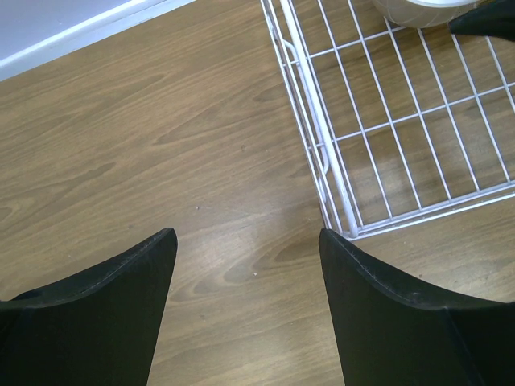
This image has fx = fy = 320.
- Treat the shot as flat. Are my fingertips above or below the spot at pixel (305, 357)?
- Above.
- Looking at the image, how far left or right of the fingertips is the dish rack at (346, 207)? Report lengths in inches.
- Right: 2.3 in.
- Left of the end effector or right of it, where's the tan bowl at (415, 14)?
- Right.
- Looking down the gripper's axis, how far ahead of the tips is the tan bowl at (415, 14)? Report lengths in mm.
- 190 mm.
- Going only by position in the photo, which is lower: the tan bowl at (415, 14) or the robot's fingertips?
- The robot's fingertips.
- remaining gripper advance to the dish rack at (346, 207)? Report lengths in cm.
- 3.5 cm.
